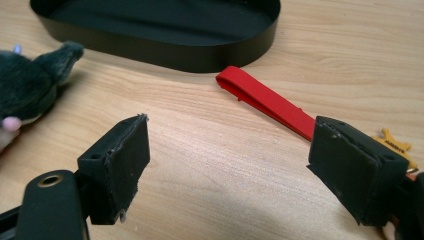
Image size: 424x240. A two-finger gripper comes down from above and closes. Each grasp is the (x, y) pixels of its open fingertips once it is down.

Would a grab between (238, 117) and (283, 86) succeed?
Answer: Yes

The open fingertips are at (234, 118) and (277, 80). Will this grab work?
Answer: Yes

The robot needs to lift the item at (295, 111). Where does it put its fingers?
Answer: [[248, 115], [276, 88]]

